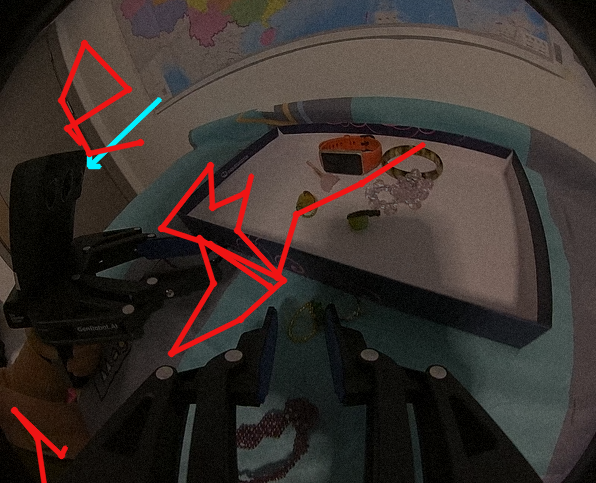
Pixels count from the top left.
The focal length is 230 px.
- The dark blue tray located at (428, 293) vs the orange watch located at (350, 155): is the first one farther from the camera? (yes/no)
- no
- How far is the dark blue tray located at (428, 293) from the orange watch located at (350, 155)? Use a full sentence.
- Between the dark blue tray located at (428, 293) and the orange watch located at (350, 155), the distance is 14.9 cm.
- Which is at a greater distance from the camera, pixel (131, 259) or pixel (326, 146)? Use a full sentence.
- Looking at pixel (131, 259) and pixel (326, 146), the one further back is pixel (326, 146).
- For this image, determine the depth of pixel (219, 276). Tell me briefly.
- From the lens, pixel (219, 276) is about 15.4 cm away.
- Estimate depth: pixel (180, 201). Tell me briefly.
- The z-distance from the camera to pixel (180, 201) is 29.3 cm.
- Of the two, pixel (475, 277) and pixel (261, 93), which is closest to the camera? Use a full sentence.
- Measured from the camera, the closer of pixel (475, 277) and pixel (261, 93) is pixel (475, 277).
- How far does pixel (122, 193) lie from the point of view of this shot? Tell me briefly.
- The distance between the lens and pixel (122, 193) is 104.3 cm.
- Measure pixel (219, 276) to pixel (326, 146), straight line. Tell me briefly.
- The estimated distance from pixel (326, 146) to pixel (219, 276) is 17.8 cm.
